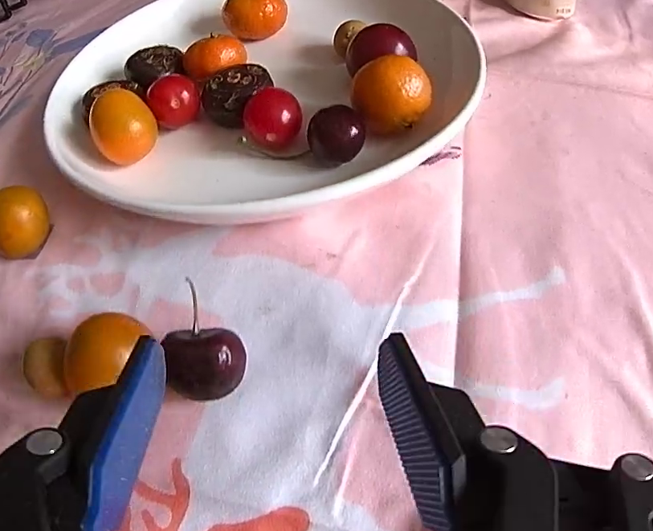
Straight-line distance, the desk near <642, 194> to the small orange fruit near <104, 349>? They're about 25 centimeters apart.
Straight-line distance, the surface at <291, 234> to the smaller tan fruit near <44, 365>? They're about 12 centimeters apart.
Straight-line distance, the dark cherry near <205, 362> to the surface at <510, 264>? They're about 13 centimeters apart.
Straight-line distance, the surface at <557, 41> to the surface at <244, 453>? They're about 33 centimeters apart.
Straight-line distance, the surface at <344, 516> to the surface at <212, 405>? They're about 6 centimeters apart.
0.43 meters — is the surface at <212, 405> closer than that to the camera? yep
